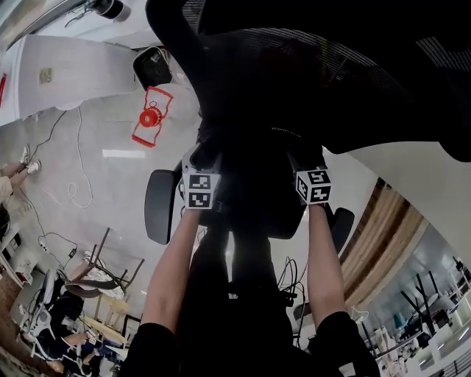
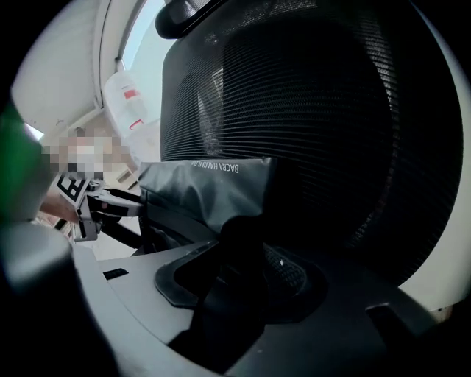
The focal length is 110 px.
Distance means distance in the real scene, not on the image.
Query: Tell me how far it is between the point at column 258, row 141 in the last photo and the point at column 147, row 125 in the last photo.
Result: roughly 861 millimetres
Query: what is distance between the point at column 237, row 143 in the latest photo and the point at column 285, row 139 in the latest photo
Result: roughly 57 millimetres
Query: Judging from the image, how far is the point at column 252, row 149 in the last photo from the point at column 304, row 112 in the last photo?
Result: roughly 58 millimetres
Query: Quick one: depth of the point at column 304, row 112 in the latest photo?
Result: roughly 69 millimetres
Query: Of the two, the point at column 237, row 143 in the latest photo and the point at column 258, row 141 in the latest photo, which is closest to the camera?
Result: the point at column 258, row 141 in the latest photo
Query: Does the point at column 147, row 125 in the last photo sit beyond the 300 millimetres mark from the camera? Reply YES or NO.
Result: YES
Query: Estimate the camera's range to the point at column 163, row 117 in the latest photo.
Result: roughly 224 millimetres
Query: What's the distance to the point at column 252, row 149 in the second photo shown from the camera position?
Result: roughly 108 millimetres
